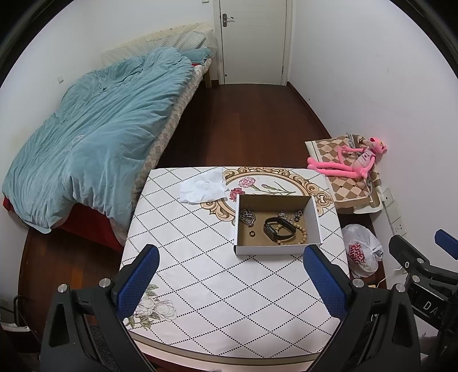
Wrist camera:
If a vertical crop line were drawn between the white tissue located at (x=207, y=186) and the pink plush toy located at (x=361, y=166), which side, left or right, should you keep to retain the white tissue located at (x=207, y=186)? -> left
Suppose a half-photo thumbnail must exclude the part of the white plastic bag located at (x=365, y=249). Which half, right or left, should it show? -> left
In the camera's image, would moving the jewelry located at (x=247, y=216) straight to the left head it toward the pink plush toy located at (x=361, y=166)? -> no
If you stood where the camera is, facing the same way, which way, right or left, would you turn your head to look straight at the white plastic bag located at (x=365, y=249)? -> right
